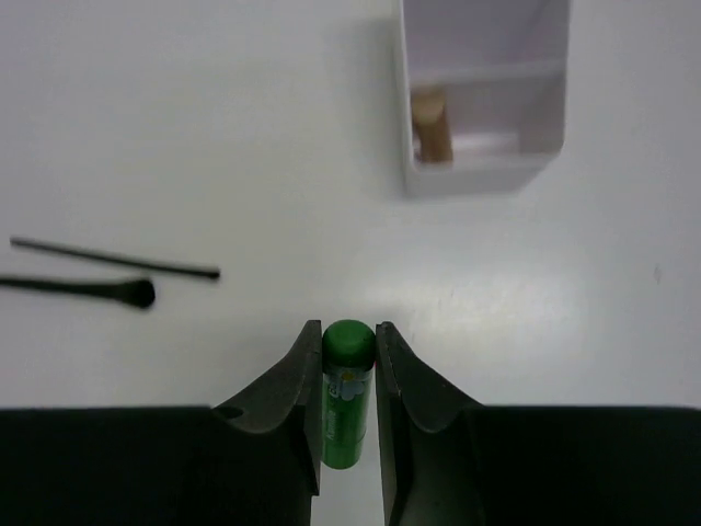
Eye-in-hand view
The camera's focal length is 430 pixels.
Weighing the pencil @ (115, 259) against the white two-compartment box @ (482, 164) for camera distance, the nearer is the white two-compartment box.
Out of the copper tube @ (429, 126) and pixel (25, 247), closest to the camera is the copper tube @ (429, 126).
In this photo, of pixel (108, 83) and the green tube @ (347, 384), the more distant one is pixel (108, 83).
